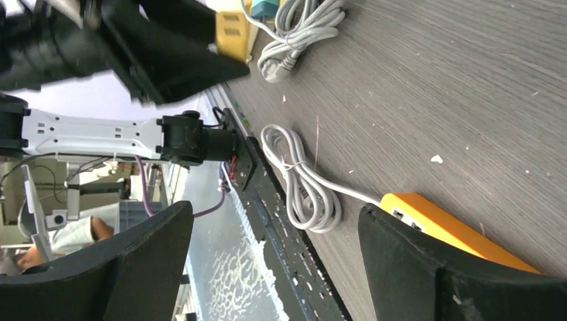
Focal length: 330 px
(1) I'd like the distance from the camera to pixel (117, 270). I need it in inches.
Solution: 3.2 inches
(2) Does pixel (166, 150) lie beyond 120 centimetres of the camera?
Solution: no
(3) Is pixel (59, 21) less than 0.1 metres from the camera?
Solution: no
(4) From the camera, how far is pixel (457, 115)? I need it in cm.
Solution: 26.4 centimetres
